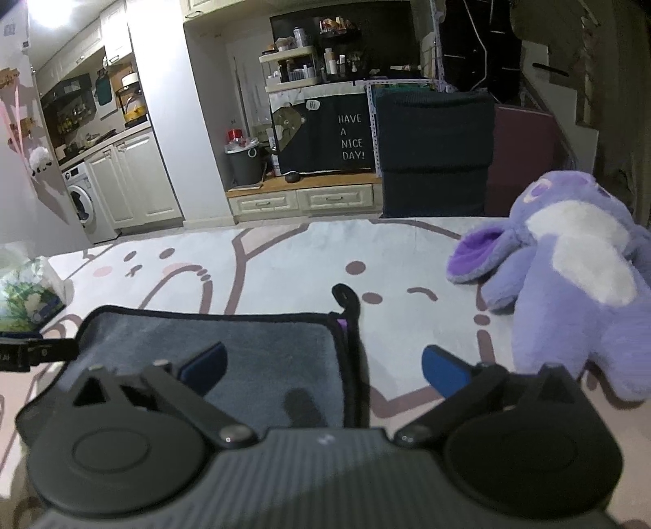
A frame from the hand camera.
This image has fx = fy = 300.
Looking at this photo, is the surface at <369, 204> farther from the camera than the surface at <300, 283>? Write 1 for yes and 0 for no. 1
What distance separates the surface at <261, 144> from the surface at <369, 204> (cm)? 85.1
I'd like the distance from the camera to the surface at <475, 468>. I need it in cm. 4.2
is the surface at <261, 144> more distant from the lens than the surface at <385, 267>
Write 1 for yes and 0 for no. 1
Between the surface at <475, 468> and the surface at <385, 267>, how far is it (cm)? 25.2
Is the surface at <249, 374> further away from the camera than the surface at <198, 169>? Write 1 for yes and 0 for no. 0
